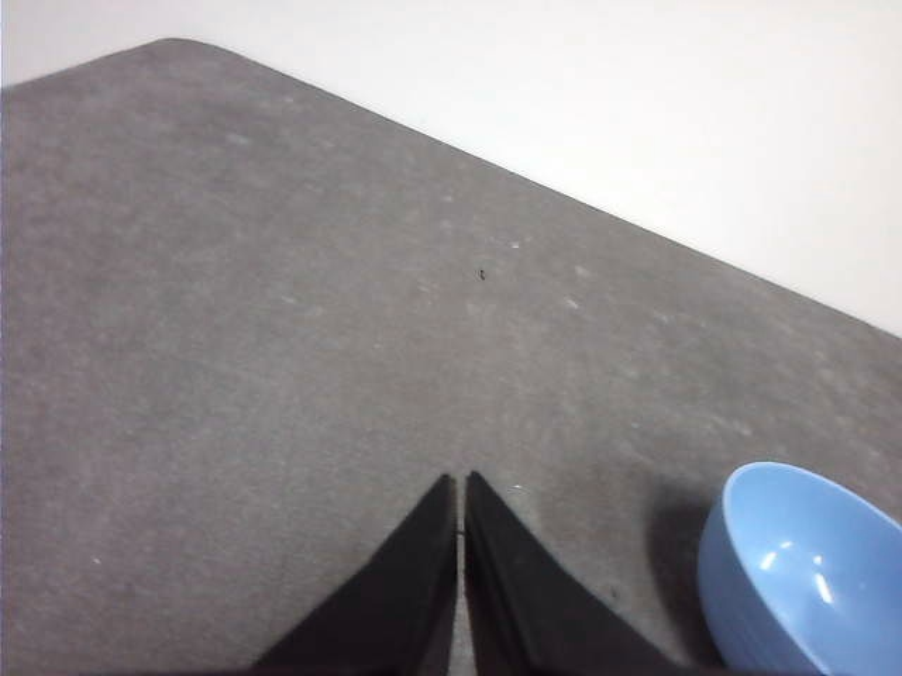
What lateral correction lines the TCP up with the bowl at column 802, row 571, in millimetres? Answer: right by 165
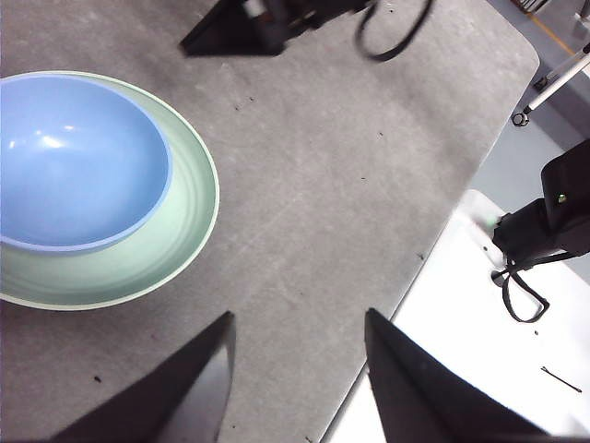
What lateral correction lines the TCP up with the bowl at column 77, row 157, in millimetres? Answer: left by 169
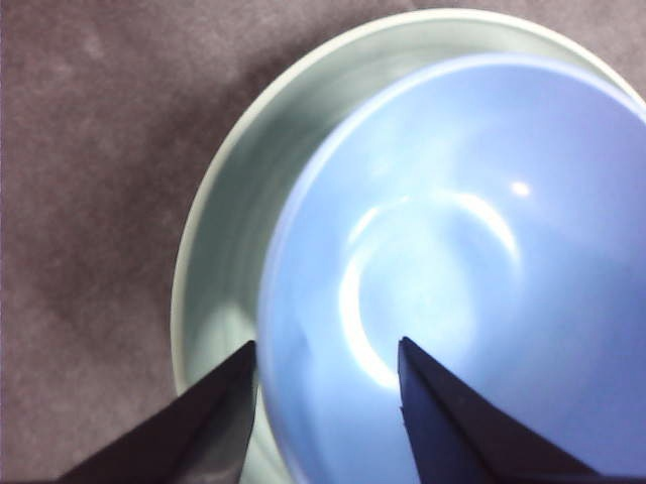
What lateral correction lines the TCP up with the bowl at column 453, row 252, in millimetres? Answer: right by 44
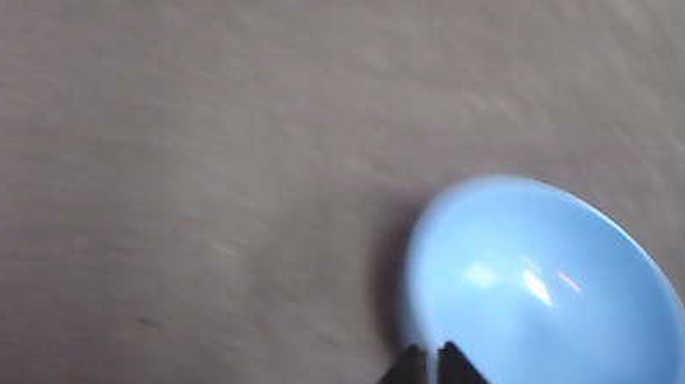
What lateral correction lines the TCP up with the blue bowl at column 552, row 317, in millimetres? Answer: right by 58
